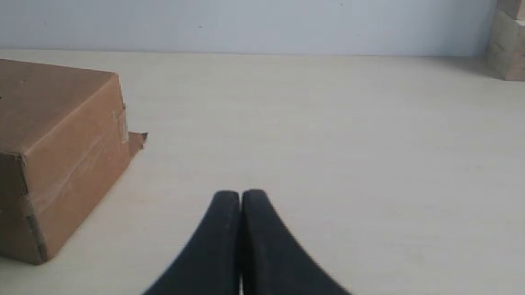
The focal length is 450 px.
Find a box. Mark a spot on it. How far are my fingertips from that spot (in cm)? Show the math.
Where the fingertips would meet: at (240, 226), depth ≈ 12.0 cm
Box: at (33, 149), depth ≈ 30.9 cm
Forward = object depth - fingertip depth = 30.9 - 12.0 = 18.9 cm
Right of the fingertips ≈ -14.0 cm
Down from the fingertips ≈ 0.0 cm
Straight-line distance = √(forward² + right² + down²) = √(18.9² + (-14.0)² + 0.0²) = 23.5 cm
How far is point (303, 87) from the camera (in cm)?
59.8
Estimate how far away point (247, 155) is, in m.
0.467
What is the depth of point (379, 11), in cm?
65.1
